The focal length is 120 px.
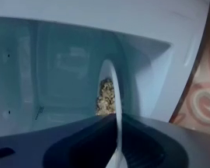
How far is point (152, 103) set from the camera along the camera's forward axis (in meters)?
0.097

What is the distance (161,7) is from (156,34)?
0.053 ft

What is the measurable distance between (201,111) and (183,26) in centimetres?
8.4

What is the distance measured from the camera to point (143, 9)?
51 mm

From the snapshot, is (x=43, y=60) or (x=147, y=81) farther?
(x=43, y=60)

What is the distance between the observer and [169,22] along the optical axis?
0.186ft

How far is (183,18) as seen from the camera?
0.056 meters

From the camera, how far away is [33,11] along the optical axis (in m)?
0.044

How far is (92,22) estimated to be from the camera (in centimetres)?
5.1

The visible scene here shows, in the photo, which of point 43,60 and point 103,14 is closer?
point 103,14

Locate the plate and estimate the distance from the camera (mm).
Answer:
(118, 114), 109 mm

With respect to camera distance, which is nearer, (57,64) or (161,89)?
(161,89)

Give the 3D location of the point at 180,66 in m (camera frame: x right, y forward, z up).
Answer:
(0.057, 0.077, 0.011)

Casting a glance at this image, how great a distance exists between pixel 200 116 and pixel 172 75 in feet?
0.192

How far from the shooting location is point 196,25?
6.0cm

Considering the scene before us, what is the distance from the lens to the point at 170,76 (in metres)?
0.081

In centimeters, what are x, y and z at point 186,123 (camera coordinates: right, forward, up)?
(8.5, 11.1, -4.6)
